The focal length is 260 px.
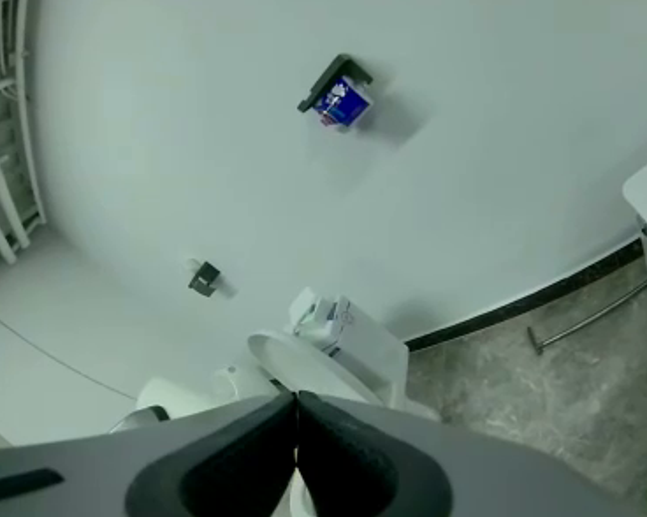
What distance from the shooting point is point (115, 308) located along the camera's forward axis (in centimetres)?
173.2

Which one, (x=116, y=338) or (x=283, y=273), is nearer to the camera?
(x=283, y=273)

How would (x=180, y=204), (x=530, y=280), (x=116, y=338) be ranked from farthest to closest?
(x=116, y=338) > (x=180, y=204) > (x=530, y=280)

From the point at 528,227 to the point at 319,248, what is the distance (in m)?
0.73

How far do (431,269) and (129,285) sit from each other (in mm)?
2108

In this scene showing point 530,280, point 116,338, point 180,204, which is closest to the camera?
point 530,280

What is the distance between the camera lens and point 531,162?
61.4cm

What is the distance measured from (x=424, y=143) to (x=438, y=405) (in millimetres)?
972

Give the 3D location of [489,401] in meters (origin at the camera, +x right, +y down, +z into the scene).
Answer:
(0.610, 0.514, 0.823)

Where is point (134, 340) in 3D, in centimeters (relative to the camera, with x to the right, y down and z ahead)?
(-145.7, 64.2, 172.0)

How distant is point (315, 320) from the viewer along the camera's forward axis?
0.73 metres

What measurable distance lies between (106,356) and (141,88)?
1.85m

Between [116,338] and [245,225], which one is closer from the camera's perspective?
[245,225]

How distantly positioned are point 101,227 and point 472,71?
6.591 ft

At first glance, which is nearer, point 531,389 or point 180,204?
point 531,389

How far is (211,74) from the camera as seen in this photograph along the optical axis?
2.200ft

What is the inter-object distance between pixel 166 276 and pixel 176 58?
126.7cm

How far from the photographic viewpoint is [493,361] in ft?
3.00

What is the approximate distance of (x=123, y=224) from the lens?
1.28m

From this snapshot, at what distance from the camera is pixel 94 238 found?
149.4 cm

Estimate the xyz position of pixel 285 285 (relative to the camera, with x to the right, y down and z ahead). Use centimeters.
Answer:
(-17.6, 12.8, 122.7)

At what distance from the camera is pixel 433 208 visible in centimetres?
79.3

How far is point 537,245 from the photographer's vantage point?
0.76 m
